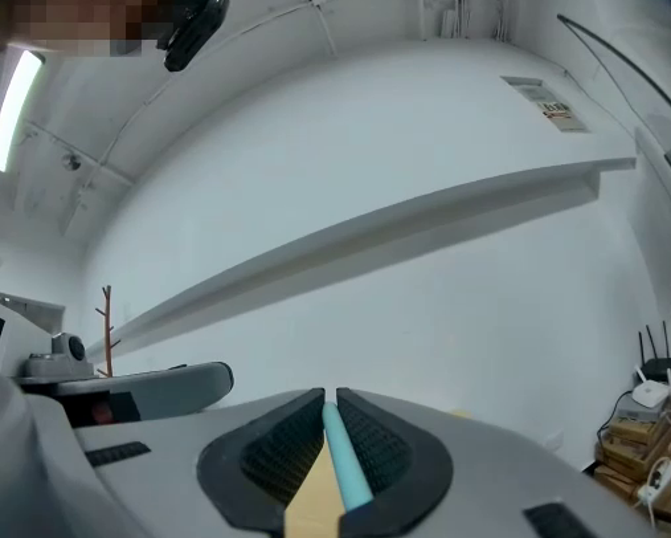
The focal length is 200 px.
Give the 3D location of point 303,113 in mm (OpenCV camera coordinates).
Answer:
(-172, -884, 988)

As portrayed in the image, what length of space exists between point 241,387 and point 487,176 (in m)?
1.35

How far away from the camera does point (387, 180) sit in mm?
714

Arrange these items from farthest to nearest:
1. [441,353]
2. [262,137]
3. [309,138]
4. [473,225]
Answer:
[262,137]
[309,138]
[473,225]
[441,353]

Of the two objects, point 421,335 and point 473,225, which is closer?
point 421,335

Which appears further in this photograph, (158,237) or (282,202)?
(158,237)

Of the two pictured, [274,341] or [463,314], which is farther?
[274,341]

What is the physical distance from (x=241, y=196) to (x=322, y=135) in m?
0.48

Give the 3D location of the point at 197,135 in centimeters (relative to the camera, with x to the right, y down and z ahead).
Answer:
(-109.8, -111.2, 129.1)

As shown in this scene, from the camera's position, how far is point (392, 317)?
0.72 m

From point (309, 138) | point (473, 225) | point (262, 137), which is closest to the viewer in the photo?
point (473, 225)

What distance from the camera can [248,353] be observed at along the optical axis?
2.665ft

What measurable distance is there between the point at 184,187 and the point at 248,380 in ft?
4.08

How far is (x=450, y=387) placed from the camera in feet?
1.95

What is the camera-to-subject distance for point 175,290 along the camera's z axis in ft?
2.73

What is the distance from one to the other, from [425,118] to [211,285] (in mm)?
1264

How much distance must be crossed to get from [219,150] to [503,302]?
1.71m

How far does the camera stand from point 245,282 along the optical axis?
2.979 feet

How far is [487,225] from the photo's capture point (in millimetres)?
727

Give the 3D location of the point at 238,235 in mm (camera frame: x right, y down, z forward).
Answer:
(-415, -152, 812)

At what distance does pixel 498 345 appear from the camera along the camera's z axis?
0.59m

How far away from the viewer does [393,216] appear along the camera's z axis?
75.0 cm

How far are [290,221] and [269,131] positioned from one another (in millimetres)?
684
